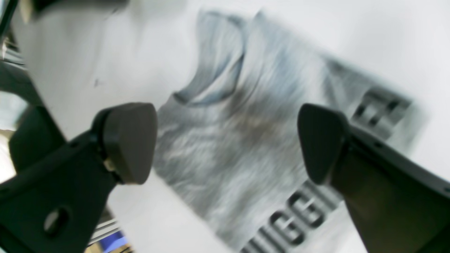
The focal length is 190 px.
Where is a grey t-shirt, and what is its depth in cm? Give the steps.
Location: (229, 161)
Edge pixels: (216, 233), (321, 52)
Apparent span = sqrt((321 - 216)^2 + (233 - 52)^2) = 209 px
Real span ≈ 25.8 cm
Depth = focal length * real span / apparent span = 190 * 25.8 / 209 = 23.5 cm
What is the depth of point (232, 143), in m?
0.245
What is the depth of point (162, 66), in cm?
28.6
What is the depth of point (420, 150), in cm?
20.4
